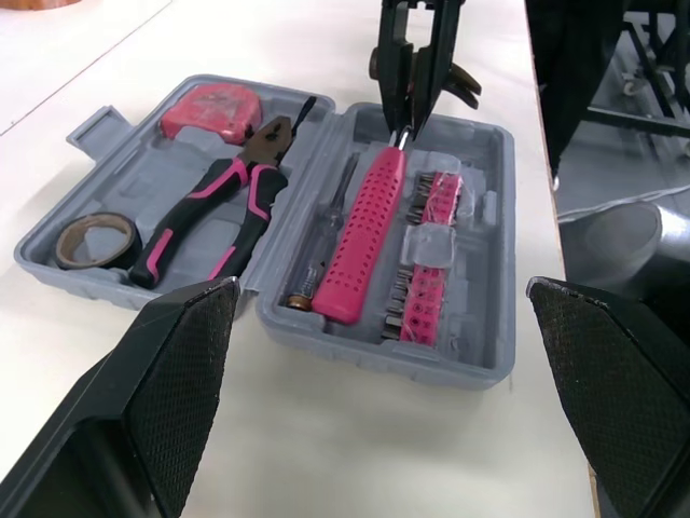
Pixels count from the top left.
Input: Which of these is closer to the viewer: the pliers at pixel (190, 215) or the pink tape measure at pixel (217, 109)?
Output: The pliers.
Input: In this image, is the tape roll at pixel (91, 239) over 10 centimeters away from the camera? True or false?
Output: True.
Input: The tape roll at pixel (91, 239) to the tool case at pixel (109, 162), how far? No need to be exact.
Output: About 6 centimeters.
